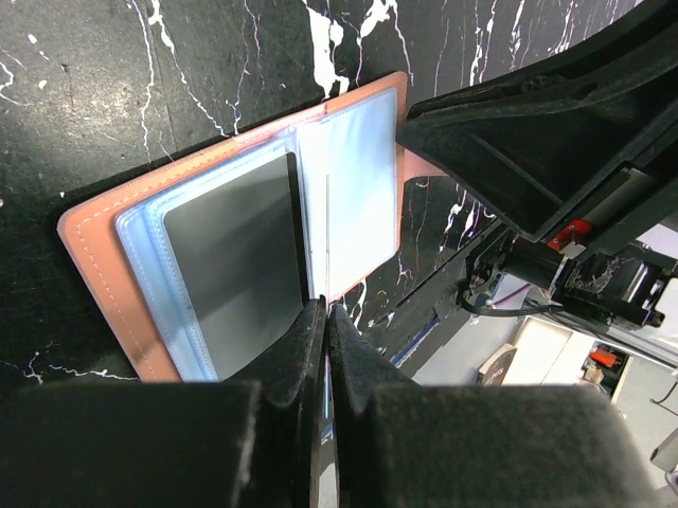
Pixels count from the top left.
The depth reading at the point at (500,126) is 16.9 cm.
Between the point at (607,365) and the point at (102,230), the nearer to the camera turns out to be the point at (102,230).
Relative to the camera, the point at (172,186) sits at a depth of 12.1 cm.
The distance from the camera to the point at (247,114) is 13.9 cm.
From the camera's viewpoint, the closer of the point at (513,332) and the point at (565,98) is the point at (565,98).
